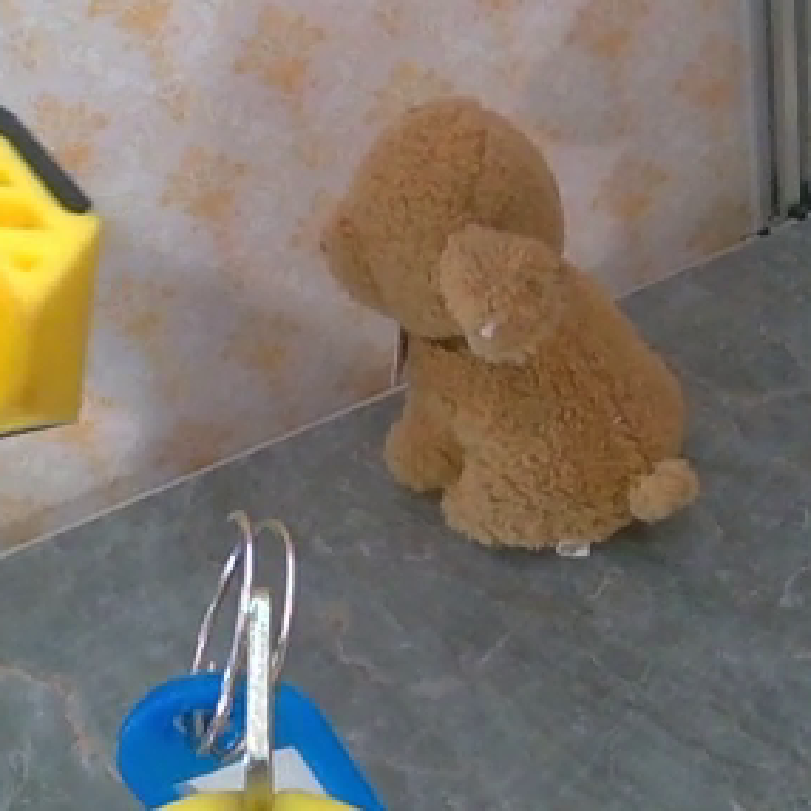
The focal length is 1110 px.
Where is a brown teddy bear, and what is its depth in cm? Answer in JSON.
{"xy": [545, 421], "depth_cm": 54.4}
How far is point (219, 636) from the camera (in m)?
0.613
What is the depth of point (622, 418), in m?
0.542
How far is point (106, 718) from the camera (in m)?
0.590
